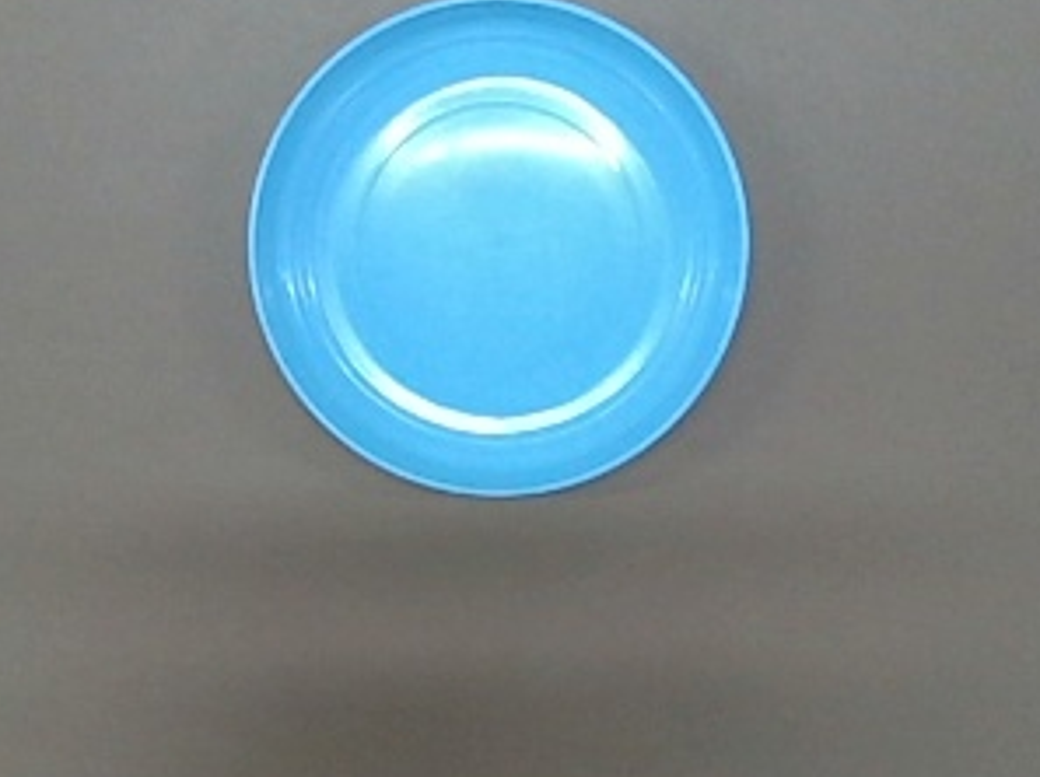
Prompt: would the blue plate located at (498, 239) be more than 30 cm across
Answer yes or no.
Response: No

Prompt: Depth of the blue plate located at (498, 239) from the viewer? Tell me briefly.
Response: That's 55.2 cm.

